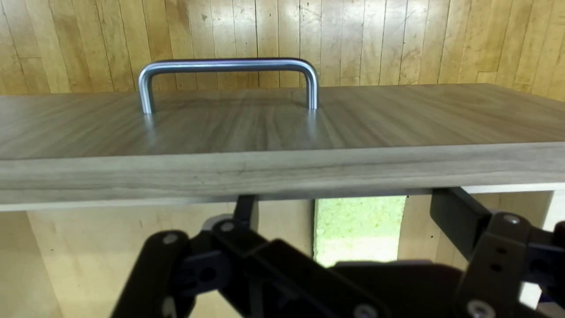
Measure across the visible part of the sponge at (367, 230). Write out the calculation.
True size ≈ 6.8 cm
Opposite edges: (313, 232), (400, 229)
Size in pixels = √((400 − 313)² + (232 − 229)²) = 87 px
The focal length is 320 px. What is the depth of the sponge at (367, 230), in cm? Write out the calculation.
Depth = focal length × true size / size in pixels = 320 × 6.8 / 87 = 25.0 cm
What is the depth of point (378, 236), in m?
0.26
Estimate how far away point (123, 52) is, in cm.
86.8
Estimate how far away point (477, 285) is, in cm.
7.6
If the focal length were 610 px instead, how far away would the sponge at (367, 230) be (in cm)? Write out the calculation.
Depth = focal length × true size / size in pixels = 610 × 6.8 / 87 = 47.7 cm
